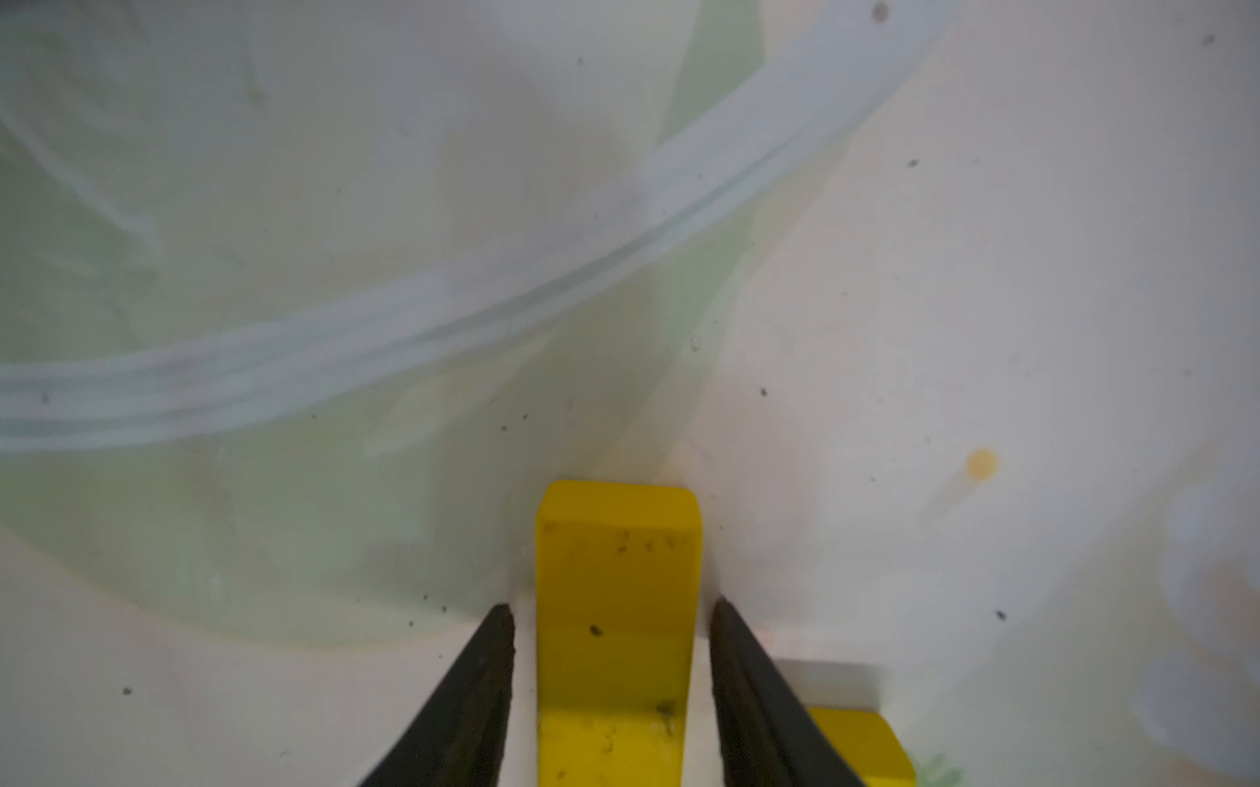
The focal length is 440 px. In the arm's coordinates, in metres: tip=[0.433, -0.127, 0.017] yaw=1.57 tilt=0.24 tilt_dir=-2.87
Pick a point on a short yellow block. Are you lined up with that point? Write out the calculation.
Short yellow block: at (618, 578)
Spot straight below the gripper: (616, 630)
Offset right in the image ≈ 0.001 m
Offset up in the image ≈ 0.020 m
Image right, in the arm's axes = (cos(yaw), sin(yaw)) = (cos(1.57), sin(1.57)) = (0.001, 1.000)
Image up, in the arm's axes = (-sin(yaw), cos(yaw)) = (-1.000, 0.001)
Move = offset right · image right + offset up · image up = 0.001 · (0.001, 1.000) + 0.020 · (-1.000, 0.001) = (-0.020, 0.001) m
Target = tip + move = (0.433, -0.127) + (-0.020, 0.001) = (0.413, -0.126) m
Distance to move = √((-0.020)² + 0.001²) = 0.02002 m
Lined up (within 0.02 m)? 0.02002 ≥ 0.02, so no
